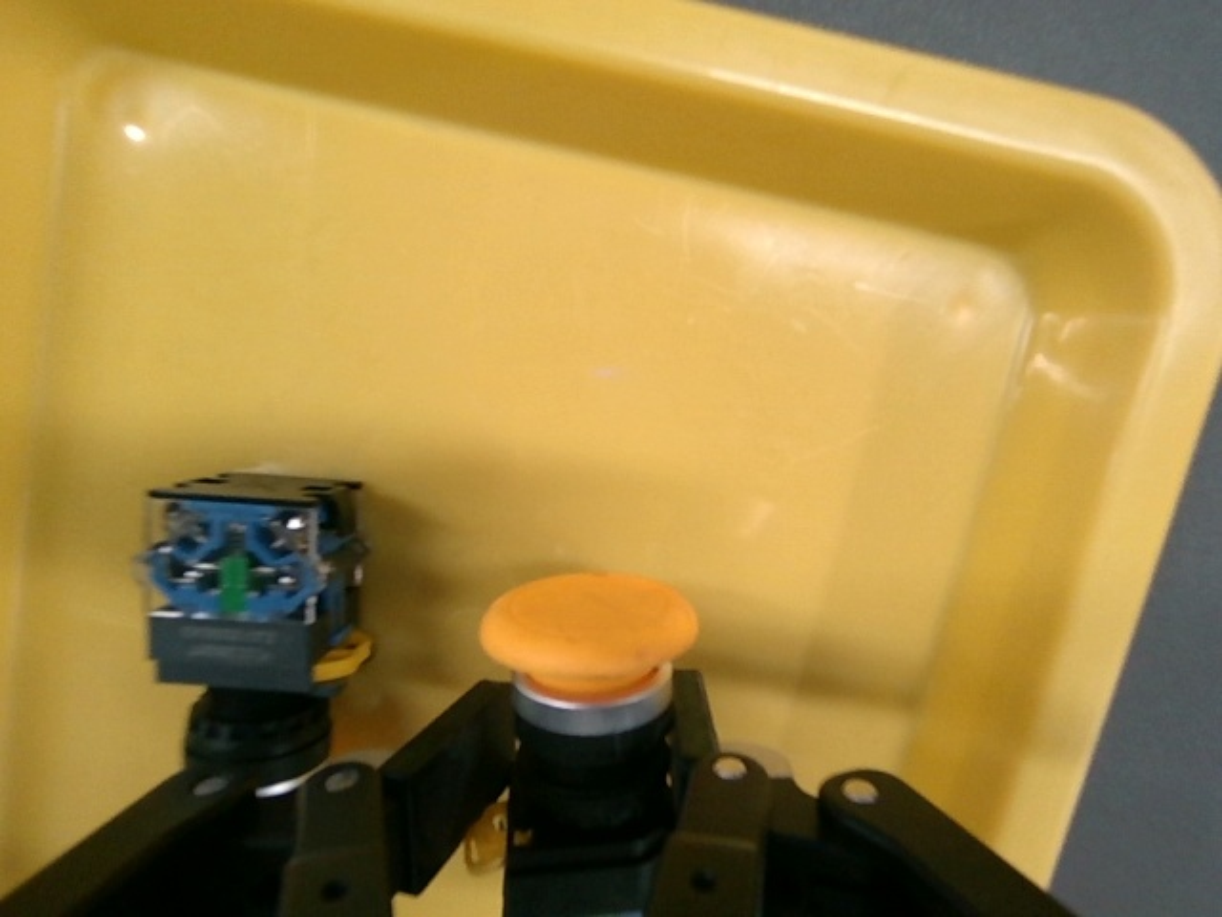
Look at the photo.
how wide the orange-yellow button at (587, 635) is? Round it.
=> The width across the orange-yellow button at (587, 635) works out to 4 cm.
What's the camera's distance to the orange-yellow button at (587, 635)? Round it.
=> The orange-yellow button at (587, 635) has a depth from the camera of 13 cm.
